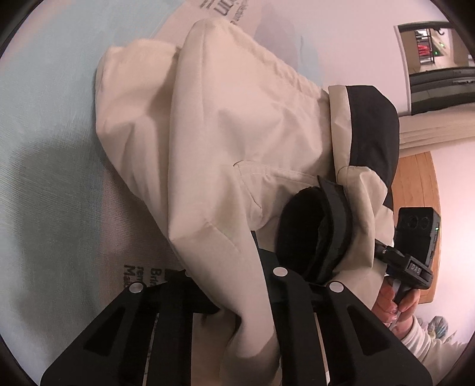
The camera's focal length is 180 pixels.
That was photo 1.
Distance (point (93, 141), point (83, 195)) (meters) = 0.04
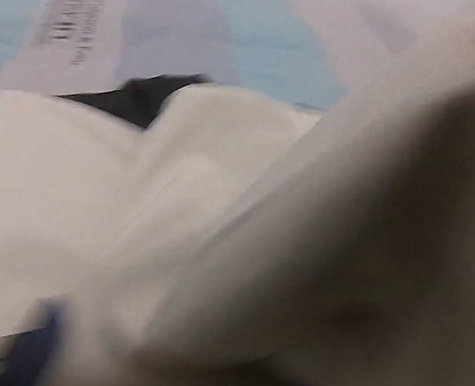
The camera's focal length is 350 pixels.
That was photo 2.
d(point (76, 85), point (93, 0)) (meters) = 0.26
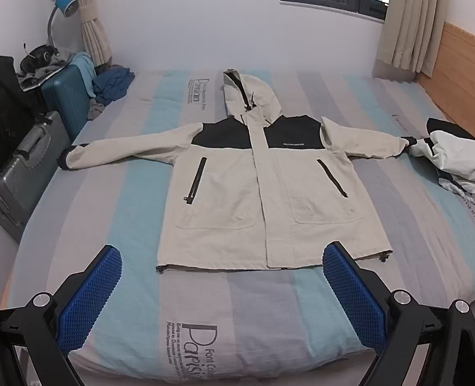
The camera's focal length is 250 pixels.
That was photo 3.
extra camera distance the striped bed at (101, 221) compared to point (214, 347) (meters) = 0.19
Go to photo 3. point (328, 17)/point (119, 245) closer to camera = point (119, 245)
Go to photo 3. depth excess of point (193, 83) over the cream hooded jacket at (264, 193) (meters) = 0.47
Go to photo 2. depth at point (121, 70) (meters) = 0.36
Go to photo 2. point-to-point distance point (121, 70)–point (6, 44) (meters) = 0.23
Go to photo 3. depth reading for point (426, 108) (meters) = 1.17
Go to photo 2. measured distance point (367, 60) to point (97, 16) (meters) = 0.43
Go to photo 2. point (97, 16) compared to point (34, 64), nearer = point (34, 64)
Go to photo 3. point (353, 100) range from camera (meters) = 1.15
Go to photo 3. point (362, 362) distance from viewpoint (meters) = 0.45
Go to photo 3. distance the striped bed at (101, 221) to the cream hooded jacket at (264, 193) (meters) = 0.46
